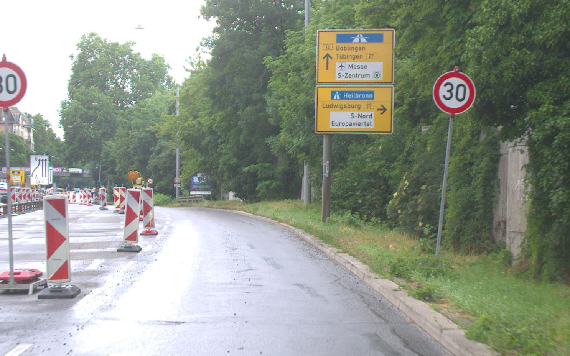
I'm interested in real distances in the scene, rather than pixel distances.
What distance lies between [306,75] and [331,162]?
3858 millimetres

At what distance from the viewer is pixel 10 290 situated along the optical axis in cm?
1688

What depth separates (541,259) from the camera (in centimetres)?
2221

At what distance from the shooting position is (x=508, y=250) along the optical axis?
1037 inches

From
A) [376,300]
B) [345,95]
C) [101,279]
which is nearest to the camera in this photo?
[376,300]

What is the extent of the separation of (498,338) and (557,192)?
8560 mm

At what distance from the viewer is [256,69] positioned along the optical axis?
70.1m

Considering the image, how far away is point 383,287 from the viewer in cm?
1778

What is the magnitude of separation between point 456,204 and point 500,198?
22.9 feet

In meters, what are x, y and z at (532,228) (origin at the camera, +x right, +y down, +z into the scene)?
(4.31, 0.87, 22.83)

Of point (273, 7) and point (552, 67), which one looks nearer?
point (552, 67)

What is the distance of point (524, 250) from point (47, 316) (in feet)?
37.6

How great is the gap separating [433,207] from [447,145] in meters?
2.72

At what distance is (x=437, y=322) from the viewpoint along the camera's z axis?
12.8 m

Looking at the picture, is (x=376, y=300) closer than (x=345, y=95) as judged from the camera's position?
Yes

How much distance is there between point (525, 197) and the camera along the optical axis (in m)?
23.2

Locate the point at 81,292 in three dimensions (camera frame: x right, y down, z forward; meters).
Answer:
(-2.53, 1.42, 16.37)

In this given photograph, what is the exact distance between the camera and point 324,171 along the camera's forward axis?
2218 inches

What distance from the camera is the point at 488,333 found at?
36.6ft

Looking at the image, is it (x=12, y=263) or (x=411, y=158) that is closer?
(x=12, y=263)

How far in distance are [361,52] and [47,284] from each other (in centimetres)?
2288

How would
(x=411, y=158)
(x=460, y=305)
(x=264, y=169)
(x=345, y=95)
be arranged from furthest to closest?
(x=264, y=169) → (x=411, y=158) → (x=345, y=95) → (x=460, y=305)

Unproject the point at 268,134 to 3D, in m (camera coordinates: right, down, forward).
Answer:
(-0.89, -2.40, 72.46)
